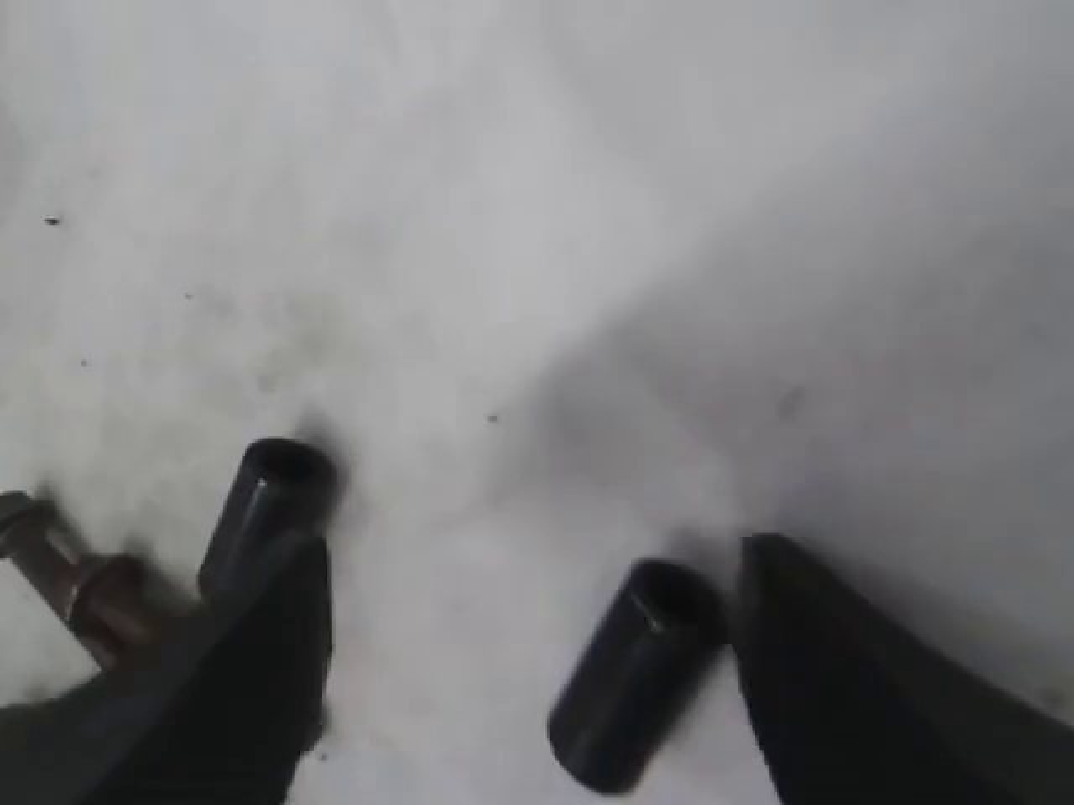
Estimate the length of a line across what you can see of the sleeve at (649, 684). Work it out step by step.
Real size ≈ 1.8 cm
Edge pixels: (587, 647), (687, 707)
Apparent size = √((687 - 587)² + (707 - 647)²) = 117 px
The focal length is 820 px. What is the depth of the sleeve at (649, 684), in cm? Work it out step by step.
Distance = focal length · real size / apparent size = 820 · 1.8 / 117 = 12.6 cm
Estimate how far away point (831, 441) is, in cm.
12.4
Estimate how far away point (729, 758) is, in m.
0.138
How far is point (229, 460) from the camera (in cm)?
19.0
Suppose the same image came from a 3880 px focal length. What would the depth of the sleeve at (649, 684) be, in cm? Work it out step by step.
Distance = focal length · real size / apparent size = 3880 · 1.8 / 117 = 59.7 cm
